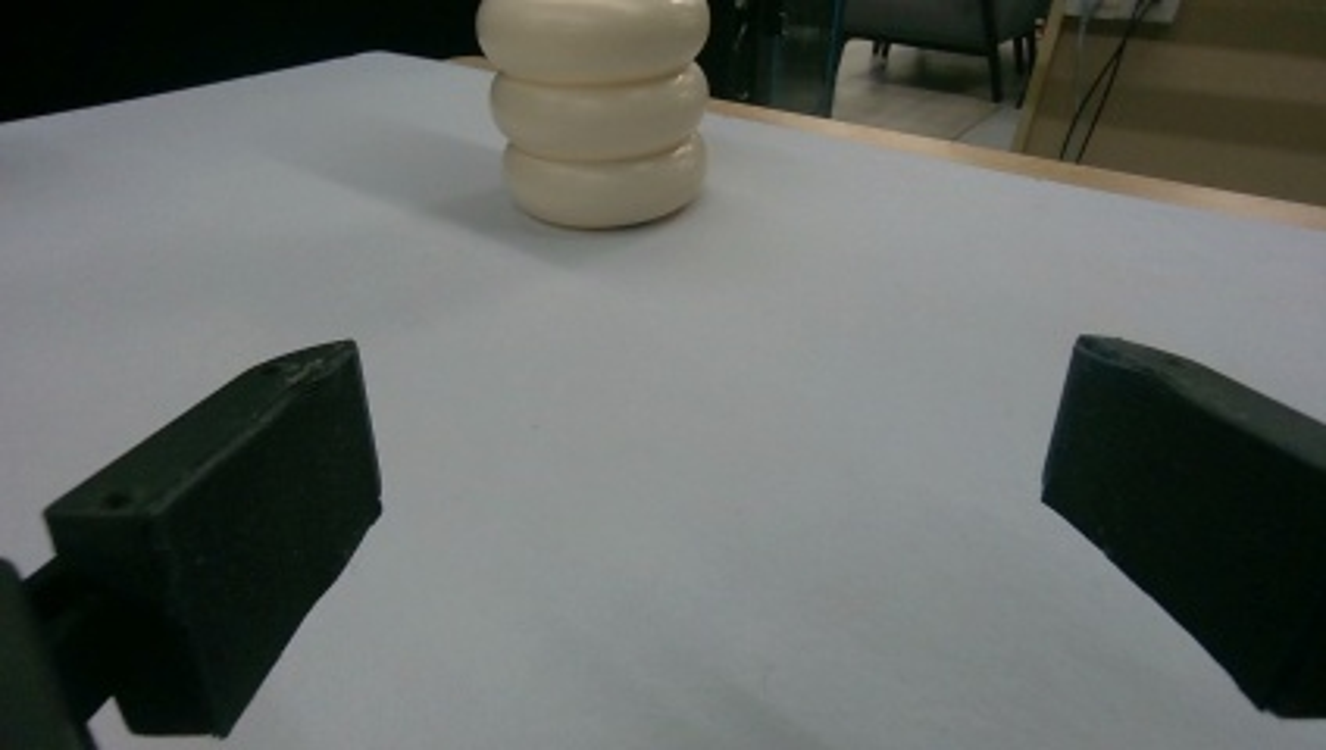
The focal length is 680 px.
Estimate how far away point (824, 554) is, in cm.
17.0
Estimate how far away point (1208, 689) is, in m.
0.139
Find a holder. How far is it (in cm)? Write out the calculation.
Pixel: (602, 110)
Edge pixels: (492, 114), (702, 114)
Span in pixels = 702 − 492 = 210 px
Physical span ≈ 9.5 cm
Depth = focal length × physical span / span in pixels = 680 × 9.5 / 210 = 30.8 cm
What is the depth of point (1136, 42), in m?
1.197
